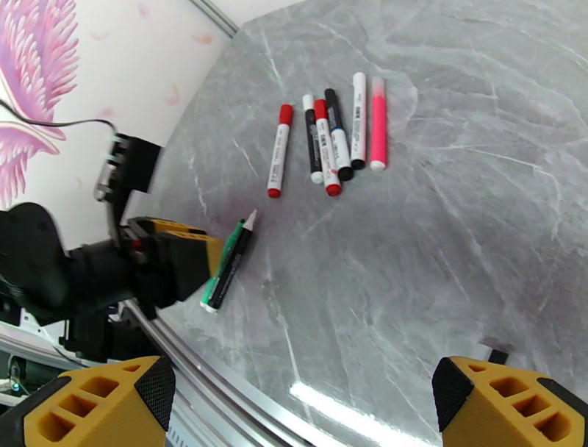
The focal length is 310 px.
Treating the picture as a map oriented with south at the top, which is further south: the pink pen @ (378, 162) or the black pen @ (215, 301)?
The pink pen.
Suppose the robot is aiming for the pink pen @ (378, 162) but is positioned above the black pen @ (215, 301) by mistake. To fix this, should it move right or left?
Right.
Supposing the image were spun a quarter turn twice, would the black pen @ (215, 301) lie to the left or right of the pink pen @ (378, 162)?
Right.
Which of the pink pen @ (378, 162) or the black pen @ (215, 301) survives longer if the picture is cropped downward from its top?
The black pen.
